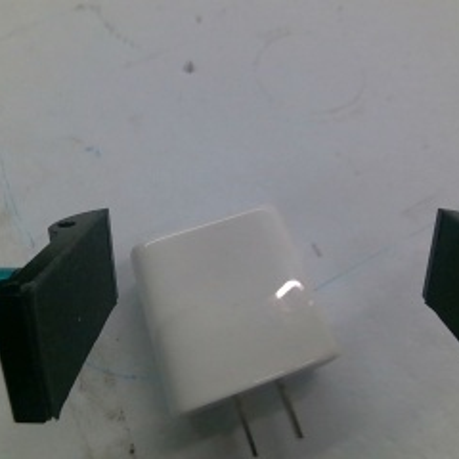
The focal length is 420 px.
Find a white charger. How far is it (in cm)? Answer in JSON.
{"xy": [236, 306], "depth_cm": 11.5}
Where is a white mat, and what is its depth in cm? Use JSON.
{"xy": [364, 123], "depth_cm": 17.6}
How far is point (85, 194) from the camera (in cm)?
15.9
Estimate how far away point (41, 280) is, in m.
0.07
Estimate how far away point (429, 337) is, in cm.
13.7
